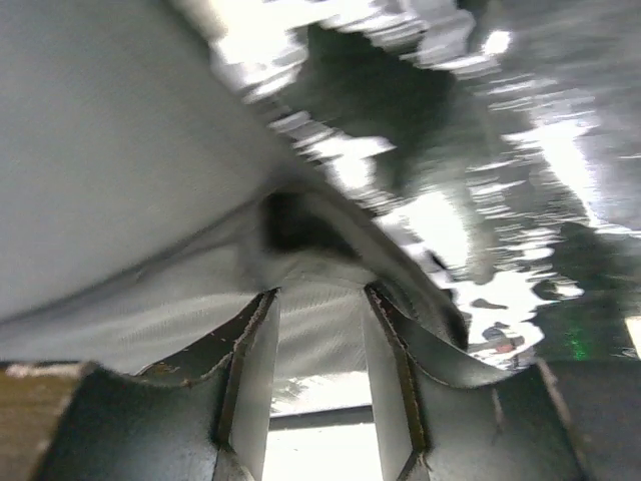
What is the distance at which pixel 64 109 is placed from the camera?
0.323 feet

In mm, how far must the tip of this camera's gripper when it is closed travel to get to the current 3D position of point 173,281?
60

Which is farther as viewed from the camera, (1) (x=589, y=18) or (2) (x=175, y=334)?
(2) (x=175, y=334)

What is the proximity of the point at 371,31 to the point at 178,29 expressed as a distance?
39mm

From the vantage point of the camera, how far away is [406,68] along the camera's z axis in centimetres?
8.1

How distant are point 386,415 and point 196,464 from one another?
0.051m

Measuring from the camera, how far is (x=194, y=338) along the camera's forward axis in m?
0.197

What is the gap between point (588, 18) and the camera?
2.76 inches

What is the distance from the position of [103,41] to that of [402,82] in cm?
6.5

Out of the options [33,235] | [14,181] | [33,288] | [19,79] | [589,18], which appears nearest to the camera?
[589,18]

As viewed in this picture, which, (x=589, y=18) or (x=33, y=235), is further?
(x=33, y=235)

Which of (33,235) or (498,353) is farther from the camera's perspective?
(498,353)

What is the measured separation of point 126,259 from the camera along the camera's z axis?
0.151m

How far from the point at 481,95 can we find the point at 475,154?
0.053 feet

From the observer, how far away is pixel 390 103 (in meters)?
0.088

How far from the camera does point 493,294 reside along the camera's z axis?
14.5 centimetres

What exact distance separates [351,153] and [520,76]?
4.1 centimetres

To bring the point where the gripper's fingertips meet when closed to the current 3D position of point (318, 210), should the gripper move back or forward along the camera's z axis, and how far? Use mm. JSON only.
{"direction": "back", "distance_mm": 31}

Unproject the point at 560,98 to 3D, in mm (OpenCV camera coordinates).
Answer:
(50, -31, 82)

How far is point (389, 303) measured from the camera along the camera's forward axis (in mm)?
125

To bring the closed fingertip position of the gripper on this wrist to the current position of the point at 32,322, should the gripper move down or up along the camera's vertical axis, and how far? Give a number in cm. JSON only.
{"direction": "down", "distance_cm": 2.3}

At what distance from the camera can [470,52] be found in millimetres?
77

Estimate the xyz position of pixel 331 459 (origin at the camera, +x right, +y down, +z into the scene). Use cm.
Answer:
(0.7, 24.1, 43.7)

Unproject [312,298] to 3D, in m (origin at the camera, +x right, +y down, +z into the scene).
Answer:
(-0.005, 0.021, 0.158)

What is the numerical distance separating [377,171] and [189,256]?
0.256 ft

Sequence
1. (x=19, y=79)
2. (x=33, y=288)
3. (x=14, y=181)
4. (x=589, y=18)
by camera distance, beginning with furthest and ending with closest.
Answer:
(x=33, y=288) > (x=14, y=181) > (x=19, y=79) > (x=589, y=18)

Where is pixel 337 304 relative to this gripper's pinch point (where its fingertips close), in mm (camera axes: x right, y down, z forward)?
(7, 5, 10)
